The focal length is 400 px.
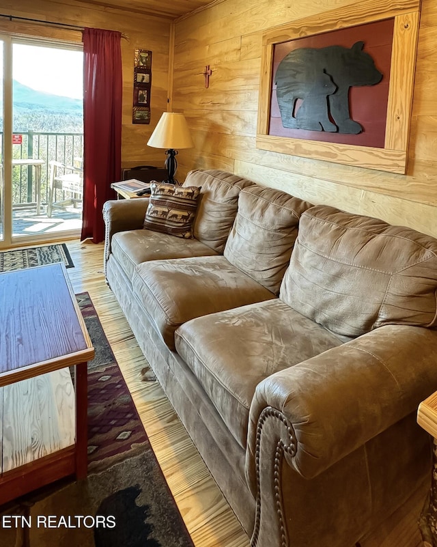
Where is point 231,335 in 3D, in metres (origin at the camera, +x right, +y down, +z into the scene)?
(0.05, 0.25, 1.60)

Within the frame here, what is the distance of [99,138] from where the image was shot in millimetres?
3920

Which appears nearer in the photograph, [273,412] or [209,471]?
[273,412]

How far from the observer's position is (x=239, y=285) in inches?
83.1

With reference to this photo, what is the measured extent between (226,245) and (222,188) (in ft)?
1.49

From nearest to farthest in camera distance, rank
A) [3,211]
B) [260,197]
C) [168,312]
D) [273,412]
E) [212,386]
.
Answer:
[273,412]
[212,386]
[168,312]
[260,197]
[3,211]

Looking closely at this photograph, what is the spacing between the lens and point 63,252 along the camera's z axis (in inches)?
152

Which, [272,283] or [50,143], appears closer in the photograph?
[272,283]

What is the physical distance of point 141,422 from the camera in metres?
1.85

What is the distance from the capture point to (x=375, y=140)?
6.51 ft

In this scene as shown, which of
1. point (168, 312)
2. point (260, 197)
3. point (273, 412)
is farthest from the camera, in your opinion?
point (260, 197)

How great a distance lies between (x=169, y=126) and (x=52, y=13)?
4.91 feet

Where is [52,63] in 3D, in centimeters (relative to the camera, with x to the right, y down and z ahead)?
(-161, -204, 388)

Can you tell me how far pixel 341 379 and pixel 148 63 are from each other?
3.98 metres

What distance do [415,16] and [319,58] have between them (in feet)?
1.90

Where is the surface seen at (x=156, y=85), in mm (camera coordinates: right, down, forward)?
(-648, -1968, 4191)

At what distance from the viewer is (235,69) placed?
3080 millimetres

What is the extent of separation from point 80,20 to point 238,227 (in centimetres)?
273

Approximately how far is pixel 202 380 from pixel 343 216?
1.02m

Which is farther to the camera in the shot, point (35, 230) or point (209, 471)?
point (35, 230)

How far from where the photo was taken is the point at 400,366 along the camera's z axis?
122 cm

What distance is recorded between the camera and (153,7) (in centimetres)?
367

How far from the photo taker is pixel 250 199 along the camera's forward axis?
246 cm
